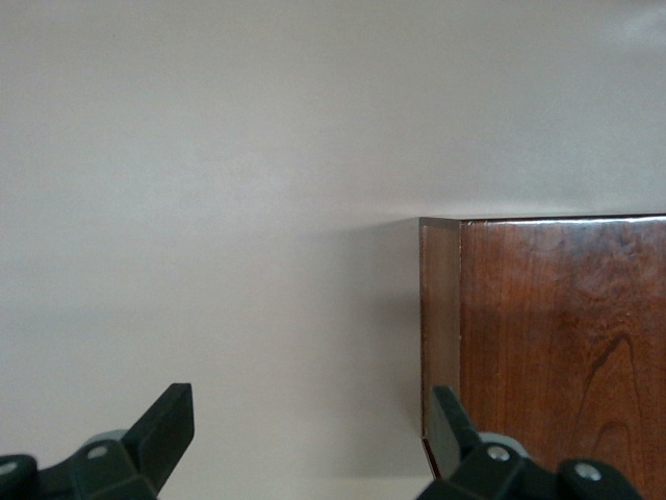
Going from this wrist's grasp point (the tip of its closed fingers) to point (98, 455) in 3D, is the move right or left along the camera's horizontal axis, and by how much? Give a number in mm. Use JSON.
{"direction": "left", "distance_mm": 52}

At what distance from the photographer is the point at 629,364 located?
1.287 ft

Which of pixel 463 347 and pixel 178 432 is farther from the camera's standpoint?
pixel 463 347

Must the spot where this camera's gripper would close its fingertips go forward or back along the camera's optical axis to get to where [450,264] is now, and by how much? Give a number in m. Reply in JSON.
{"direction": "forward", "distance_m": 0.258}

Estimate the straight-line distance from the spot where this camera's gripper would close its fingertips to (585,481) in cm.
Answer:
9.9

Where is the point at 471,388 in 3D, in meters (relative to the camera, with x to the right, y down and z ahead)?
(0.134, 0.132, 0.398)

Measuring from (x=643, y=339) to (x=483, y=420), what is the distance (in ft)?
0.571

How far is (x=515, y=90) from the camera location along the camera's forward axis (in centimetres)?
57.6

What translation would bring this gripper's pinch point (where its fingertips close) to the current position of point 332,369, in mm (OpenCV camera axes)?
(4, 114, 457)

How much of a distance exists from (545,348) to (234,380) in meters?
0.445

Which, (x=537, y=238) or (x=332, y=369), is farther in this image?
(x=332, y=369)

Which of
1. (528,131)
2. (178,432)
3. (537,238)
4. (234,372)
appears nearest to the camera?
(178,432)

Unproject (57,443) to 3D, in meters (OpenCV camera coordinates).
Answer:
(-0.447, 0.303, 0.642)

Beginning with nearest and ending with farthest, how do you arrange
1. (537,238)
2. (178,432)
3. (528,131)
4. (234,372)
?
(178,432), (537,238), (528,131), (234,372)

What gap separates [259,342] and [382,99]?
1.329 ft

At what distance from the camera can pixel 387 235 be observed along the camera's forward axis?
60.0cm

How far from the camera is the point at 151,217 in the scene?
60.6 centimetres

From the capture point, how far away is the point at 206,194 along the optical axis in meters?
0.600

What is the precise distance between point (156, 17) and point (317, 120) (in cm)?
27.6

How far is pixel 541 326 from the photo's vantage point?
0.390 metres

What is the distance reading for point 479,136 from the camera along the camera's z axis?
1.915 feet

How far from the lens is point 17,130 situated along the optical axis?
1.960ft

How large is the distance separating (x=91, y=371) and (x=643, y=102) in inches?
36.30

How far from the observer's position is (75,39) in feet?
1.914

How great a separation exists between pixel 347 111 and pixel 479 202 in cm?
23.4

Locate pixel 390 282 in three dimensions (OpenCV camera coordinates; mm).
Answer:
(82, 42, 607)

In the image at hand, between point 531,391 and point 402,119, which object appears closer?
point 531,391
